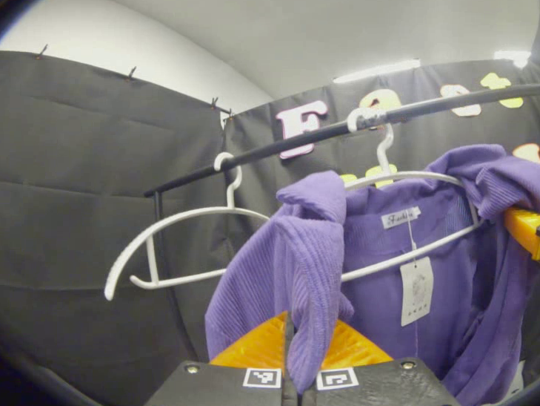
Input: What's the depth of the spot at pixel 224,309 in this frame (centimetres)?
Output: 16.7 centimetres.
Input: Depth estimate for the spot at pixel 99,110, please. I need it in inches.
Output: 31.9 inches.
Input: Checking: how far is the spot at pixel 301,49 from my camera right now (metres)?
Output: 2.114 metres.
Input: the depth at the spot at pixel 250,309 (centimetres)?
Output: 17.4 centimetres.
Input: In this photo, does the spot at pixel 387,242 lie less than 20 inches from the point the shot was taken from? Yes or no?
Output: Yes.
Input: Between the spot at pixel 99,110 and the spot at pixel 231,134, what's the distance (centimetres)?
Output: 82.6 centimetres.
